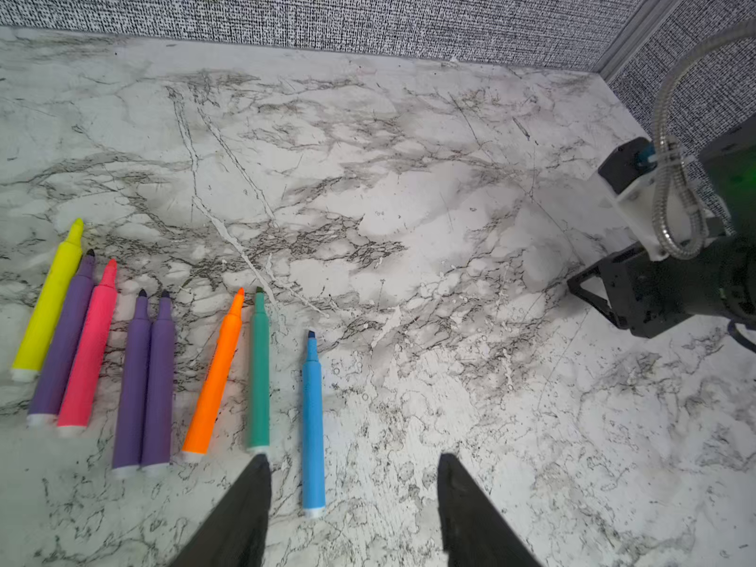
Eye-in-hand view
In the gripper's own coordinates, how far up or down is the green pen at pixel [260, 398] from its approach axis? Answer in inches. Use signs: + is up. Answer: -3.3
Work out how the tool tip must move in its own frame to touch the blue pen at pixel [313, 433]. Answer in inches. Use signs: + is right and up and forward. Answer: -1.1, -4.1, 3.8
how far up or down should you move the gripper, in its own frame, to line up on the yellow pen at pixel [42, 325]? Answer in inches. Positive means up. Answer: -1.3
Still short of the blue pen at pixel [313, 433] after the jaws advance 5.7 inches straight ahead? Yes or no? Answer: no
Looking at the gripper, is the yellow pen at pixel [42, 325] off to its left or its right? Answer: left
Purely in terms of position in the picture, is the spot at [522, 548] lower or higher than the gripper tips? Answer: lower
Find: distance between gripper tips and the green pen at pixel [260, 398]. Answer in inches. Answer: 6.0
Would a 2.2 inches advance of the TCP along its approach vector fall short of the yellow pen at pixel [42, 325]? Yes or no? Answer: yes
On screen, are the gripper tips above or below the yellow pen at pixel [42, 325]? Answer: below
